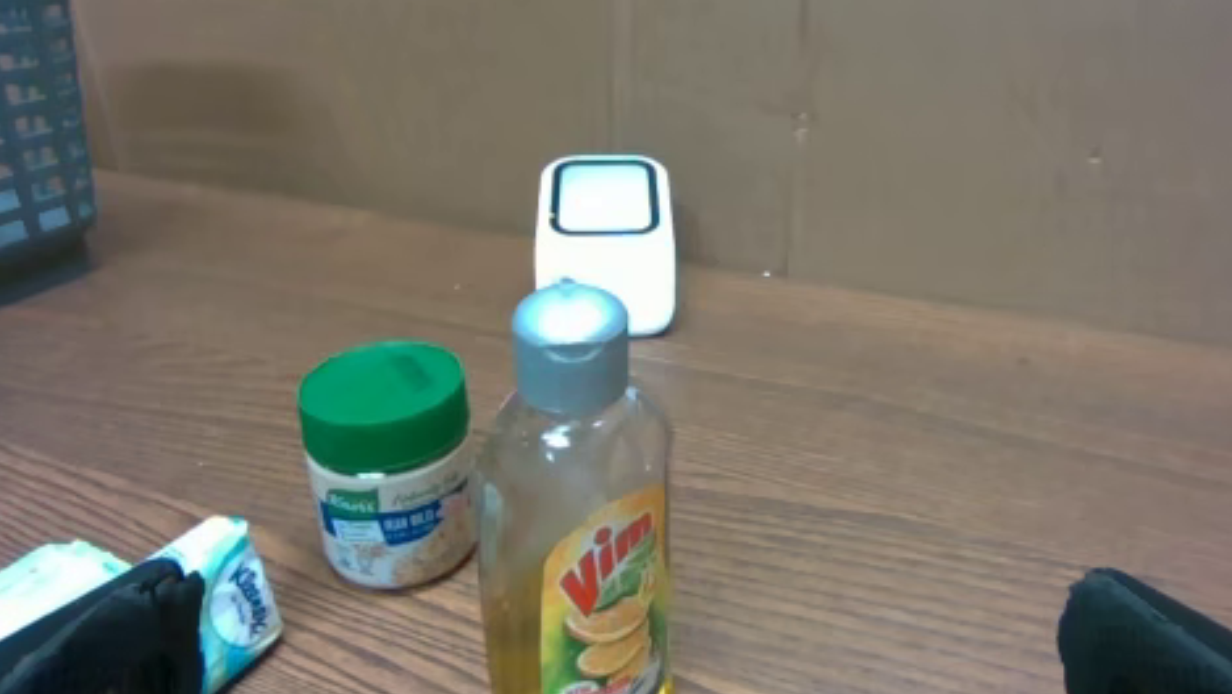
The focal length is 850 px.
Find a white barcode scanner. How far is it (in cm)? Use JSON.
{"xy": [602, 206], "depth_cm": 57.4}
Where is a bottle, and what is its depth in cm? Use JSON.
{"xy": [573, 461], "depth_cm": 22.8}
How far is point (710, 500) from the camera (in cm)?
40.9
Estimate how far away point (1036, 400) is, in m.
0.491
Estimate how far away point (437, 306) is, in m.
0.608
